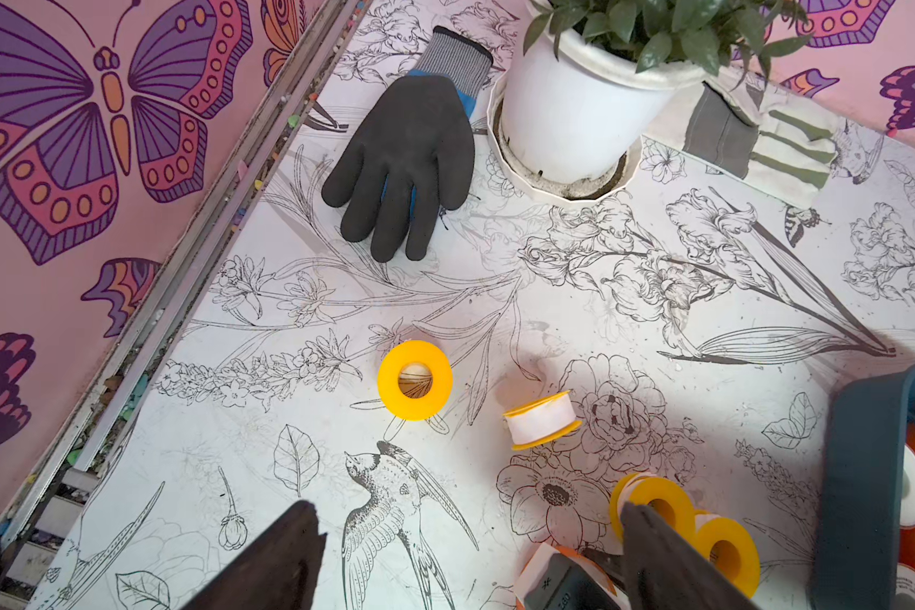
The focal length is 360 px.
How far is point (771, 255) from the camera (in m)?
0.392
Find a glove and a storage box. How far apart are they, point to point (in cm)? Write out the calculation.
Glove: pixel (404, 162), depth ≈ 33.0 cm
Storage box: pixel (859, 477), depth ≈ 30.3 cm
Difference across the image ≈ 46.2 cm
Depth difference = 33.0 − 30.3 = 2.7 cm
Straight-line distance = √(difference across the image² + depth difference²) = √(46.2² + 2.7²) = 46.3 cm
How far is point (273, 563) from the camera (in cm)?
7.4
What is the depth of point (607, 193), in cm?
37.9
